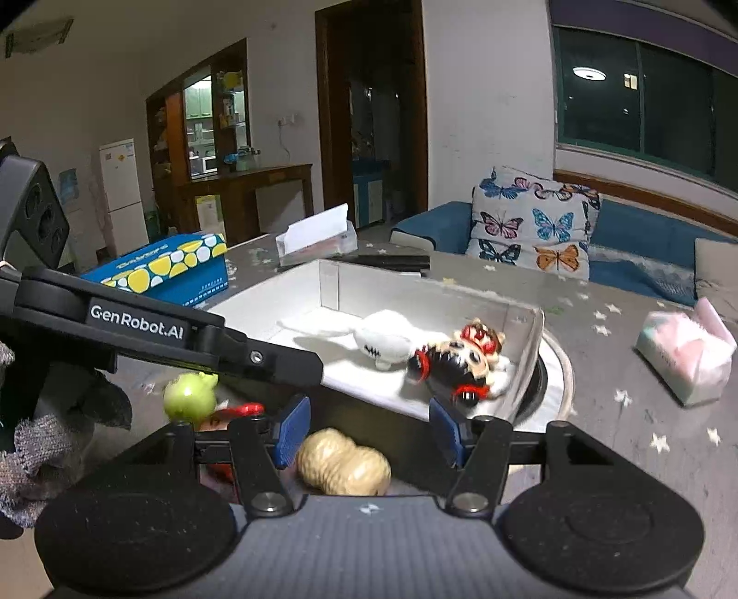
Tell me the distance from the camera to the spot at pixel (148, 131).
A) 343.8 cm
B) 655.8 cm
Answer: A
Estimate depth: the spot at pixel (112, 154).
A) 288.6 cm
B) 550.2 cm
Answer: A
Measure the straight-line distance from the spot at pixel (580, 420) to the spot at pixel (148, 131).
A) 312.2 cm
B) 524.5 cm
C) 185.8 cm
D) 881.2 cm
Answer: B
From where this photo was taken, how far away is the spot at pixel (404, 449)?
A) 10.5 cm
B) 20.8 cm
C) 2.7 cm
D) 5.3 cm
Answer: B
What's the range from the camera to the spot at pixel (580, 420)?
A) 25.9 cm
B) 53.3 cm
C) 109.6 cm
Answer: A
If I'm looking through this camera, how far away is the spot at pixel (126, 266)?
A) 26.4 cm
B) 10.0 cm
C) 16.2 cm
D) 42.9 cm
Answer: D
